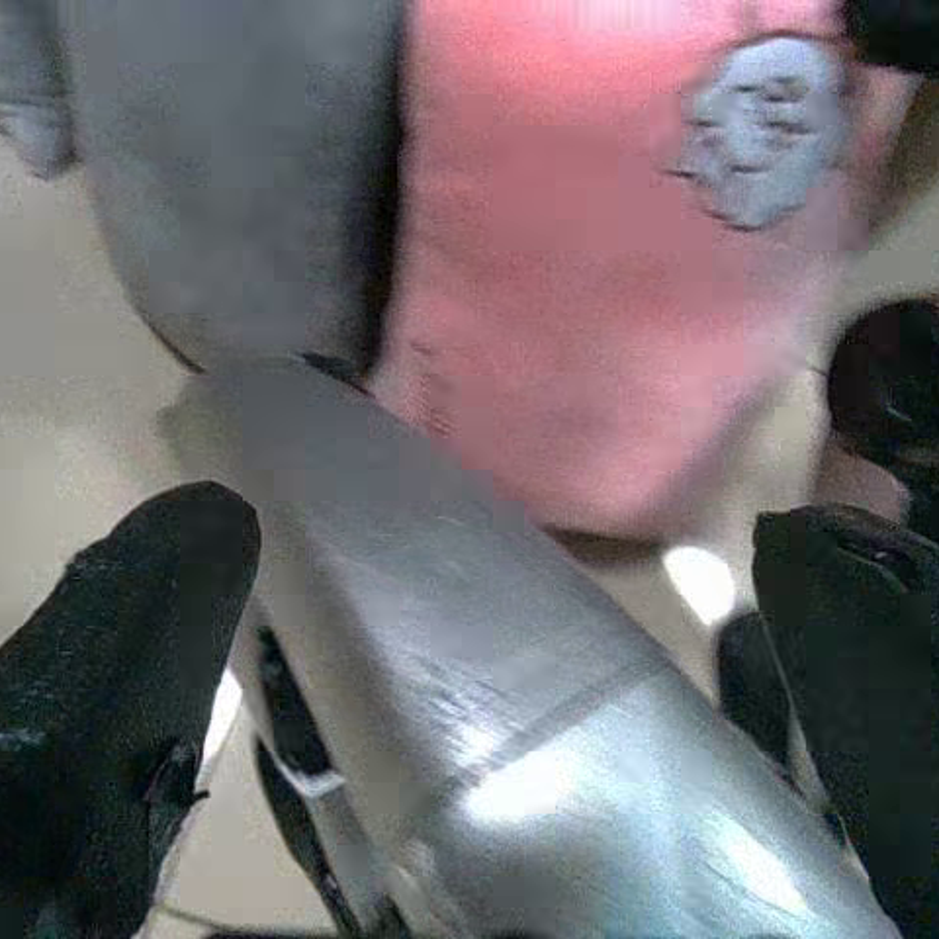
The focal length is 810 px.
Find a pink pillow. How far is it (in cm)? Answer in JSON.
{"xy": [640, 175], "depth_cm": 38.2}
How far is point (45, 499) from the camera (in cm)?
59.2
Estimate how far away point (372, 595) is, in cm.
17.1
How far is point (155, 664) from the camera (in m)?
0.071
